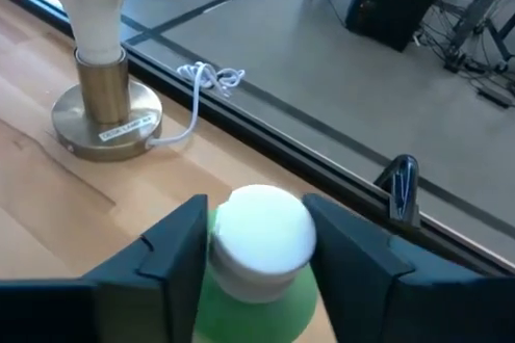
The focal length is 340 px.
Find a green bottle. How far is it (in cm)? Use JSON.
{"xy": [258, 296], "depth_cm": 9.1}
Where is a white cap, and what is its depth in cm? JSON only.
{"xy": [263, 233], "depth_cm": 8.7}
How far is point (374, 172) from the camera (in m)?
1.547
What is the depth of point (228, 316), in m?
0.096
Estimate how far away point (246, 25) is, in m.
2.254
